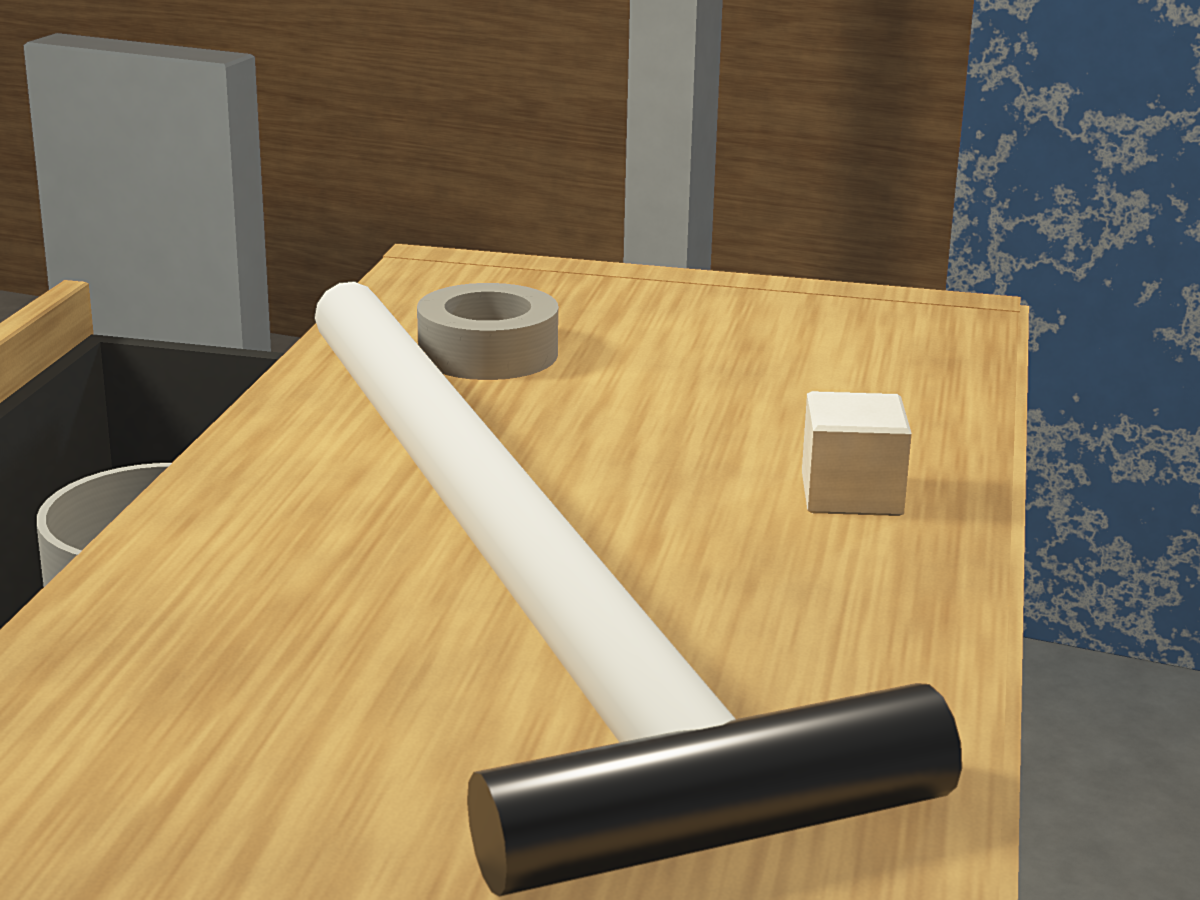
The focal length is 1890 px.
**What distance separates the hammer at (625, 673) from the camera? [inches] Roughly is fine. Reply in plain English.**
By my estimate, the hammer at (625, 673) is 18 inches from the camera.

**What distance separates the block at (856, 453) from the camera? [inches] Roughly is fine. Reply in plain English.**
By my estimate, the block at (856, 453) is 23 inches from the camera.

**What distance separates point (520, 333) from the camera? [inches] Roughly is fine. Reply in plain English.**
By my estimate, point (520, 333) is 27 inches from the camera.

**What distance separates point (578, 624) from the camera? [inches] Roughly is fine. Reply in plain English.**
By my estimate, point (578, 624) is 19 inches from the camera.

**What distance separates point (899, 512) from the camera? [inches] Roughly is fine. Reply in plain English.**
By my estimate, point (899, 512) is 23 inches from the camera.

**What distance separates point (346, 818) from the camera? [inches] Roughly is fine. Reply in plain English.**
By my estimate, point (346, 818) is 17 inches from the camera.

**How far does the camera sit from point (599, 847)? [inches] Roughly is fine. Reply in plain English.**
Point (599, 847) sits 16 inches from the camera.

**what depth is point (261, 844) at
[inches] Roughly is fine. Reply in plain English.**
The photo places point (261, 844) at a depth of 17 inches.

